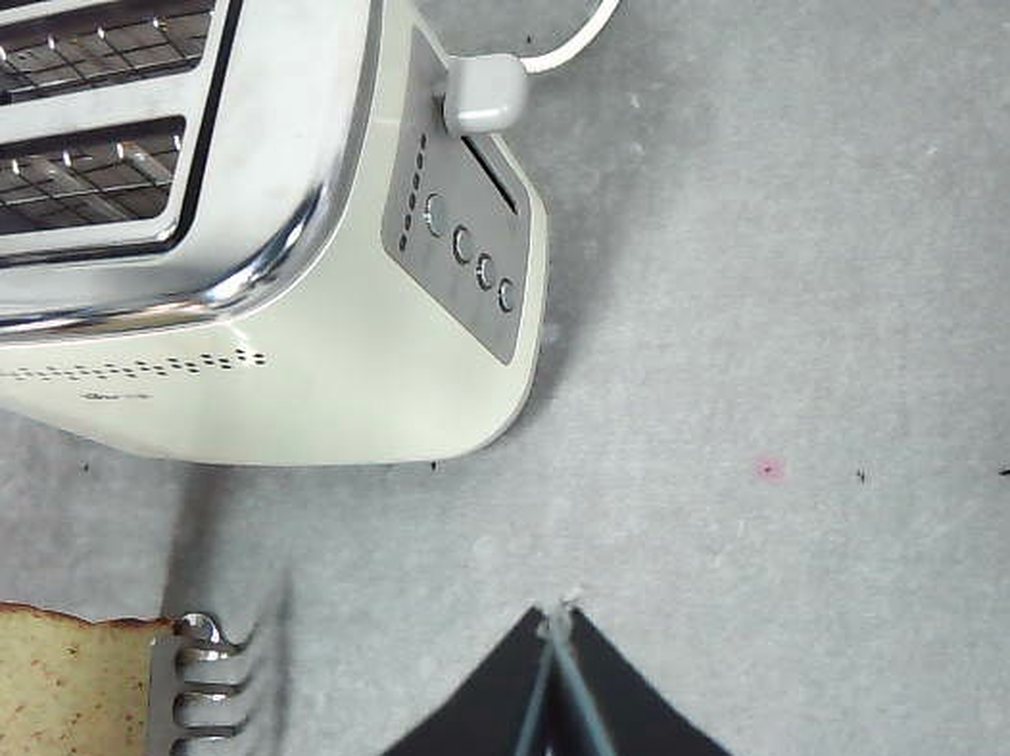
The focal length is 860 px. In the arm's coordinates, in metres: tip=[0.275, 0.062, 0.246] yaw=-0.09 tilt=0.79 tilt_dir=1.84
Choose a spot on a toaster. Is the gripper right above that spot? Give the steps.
Toaster: pixel (306, 288)
Spot straight below the gripper: (758, 719)
Gap right in the image ≈ -0.101 m
Gap up in the image ≈ 0.110 m
Image right, in the arm's axes = (cos(yaw), sin(yaw)) = (cos(-0.09), sin(-0.09)) = (0.996, -0.090)
Image up, in the arm's axes = (-sin(yaw), cos(yaw)) = (0.090, 0.996)
Move = gap right × image right + gap up × image up = -0.101 × (0.996, -0.090) + 0.110 × (0.090, 0.996) = (-0.091, 0.119) m
Goal = tip + move = (0.275, 0.062) + (-0.091, 0.119) = (0.184, 0.181) m
Distance to move = √((-0.091)² + 0.119²) = 0.150 m
Lined up (within 0.02 m)? 0.150 ≥ 0.02, so no
